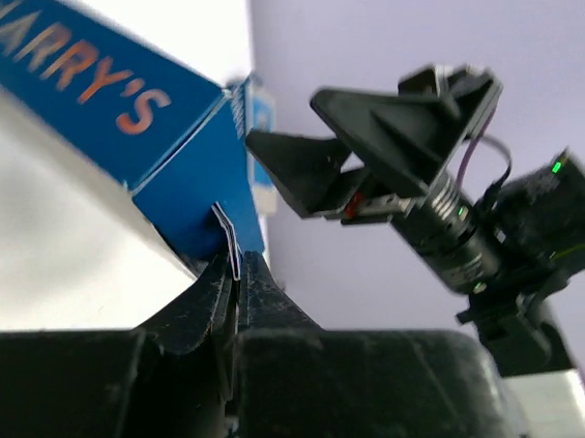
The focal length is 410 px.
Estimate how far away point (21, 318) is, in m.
0.278
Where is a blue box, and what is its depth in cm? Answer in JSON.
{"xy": [146, 119], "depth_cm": 10.1}
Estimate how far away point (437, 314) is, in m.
0.699
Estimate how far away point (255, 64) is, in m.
0.744
